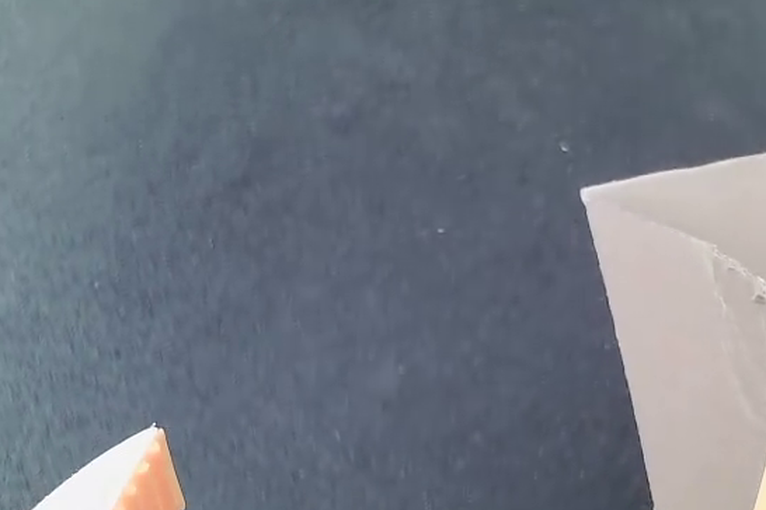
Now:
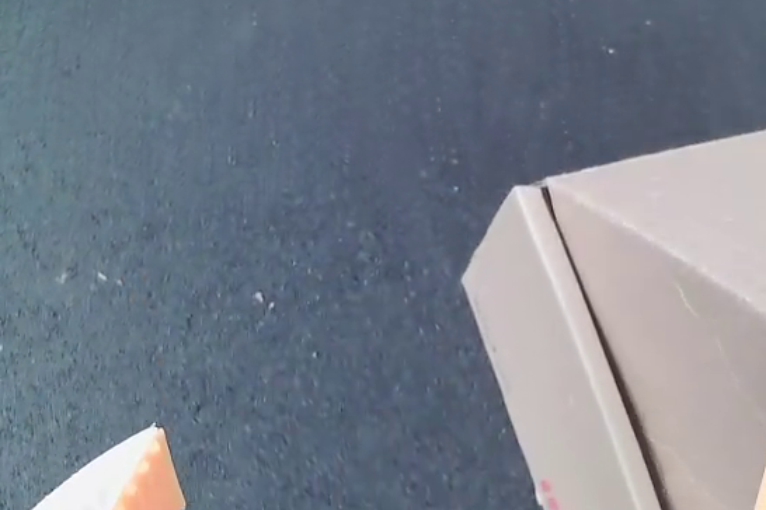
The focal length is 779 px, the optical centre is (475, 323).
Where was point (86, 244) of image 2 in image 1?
out of view
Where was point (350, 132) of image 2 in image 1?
[497, 500]
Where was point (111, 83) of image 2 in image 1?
[255, 421]
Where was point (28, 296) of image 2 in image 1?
out of view
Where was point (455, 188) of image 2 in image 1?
out of view
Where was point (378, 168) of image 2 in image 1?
out of view
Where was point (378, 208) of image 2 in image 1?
out of view
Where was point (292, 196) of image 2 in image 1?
out of view
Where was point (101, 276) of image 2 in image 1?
out of view
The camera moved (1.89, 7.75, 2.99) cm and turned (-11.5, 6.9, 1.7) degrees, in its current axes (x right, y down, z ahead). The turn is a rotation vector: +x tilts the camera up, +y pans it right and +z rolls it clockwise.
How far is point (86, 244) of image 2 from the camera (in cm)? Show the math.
Same point in image 1: out of view, so can't triangulate
Depth ≈ 24.3 cm
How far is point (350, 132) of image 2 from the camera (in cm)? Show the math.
Same point in image 1: (497, 500)
Lens distortion: too large to triangulate
Depth ≈ 26.9 cm
